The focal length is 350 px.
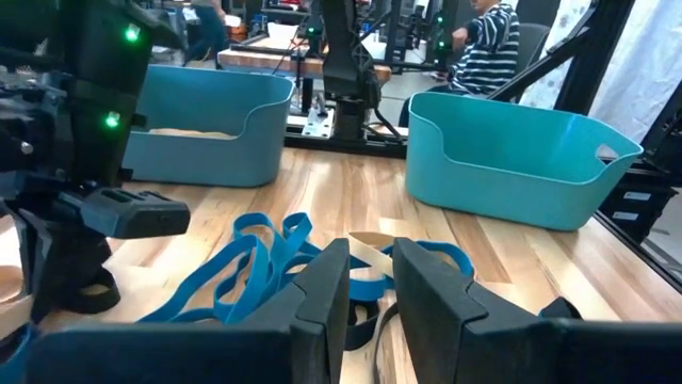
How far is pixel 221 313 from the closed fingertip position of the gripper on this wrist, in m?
0.188

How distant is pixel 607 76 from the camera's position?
251.2 centimetres

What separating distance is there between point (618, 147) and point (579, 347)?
529 mm

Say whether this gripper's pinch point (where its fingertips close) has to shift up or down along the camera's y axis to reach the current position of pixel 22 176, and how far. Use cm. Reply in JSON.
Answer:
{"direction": "up", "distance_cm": 3.0}

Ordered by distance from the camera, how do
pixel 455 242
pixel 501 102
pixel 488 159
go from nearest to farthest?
pixel 455 242
pixel 501 102
pixel 488 159

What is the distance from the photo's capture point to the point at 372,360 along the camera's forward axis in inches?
10.17

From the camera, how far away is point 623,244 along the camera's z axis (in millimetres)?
439

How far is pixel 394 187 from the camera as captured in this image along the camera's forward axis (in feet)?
1.702

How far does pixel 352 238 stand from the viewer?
0.332 m

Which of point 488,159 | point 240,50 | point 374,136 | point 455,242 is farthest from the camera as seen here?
point 240,50

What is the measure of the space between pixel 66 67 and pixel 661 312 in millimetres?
536

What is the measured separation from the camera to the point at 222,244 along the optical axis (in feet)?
1.184

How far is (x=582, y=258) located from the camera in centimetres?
40.3

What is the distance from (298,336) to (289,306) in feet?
0.094

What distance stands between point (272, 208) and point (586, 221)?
408 mm

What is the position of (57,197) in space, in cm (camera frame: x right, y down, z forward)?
(-18.7, 0.2, 22.3)

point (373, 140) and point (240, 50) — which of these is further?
point (240, 50)

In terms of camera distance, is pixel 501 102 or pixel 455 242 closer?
pixel 455 242

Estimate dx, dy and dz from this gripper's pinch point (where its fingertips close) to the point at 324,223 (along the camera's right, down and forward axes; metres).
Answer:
(-0.033, 0.015, 0.306)

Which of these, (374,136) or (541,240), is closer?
(541,240)

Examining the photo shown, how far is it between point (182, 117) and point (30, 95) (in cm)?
38.4

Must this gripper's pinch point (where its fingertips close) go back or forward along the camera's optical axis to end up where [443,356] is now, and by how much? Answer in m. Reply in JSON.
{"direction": "back", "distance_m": 0.043}

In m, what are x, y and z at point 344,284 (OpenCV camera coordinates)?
(0.000, 0.020, 0.078)

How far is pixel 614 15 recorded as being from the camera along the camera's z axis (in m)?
0.500

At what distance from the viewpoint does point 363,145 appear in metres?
0.614

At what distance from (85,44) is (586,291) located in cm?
47.2

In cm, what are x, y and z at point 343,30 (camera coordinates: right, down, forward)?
(0.1, -23.8, 49.7)
